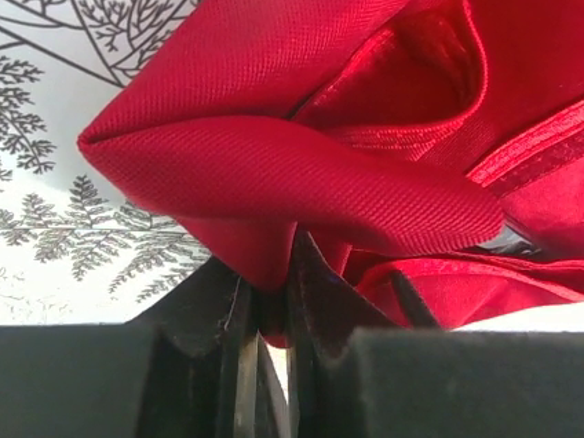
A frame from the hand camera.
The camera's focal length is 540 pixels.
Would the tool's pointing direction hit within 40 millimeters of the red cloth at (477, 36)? Nope.
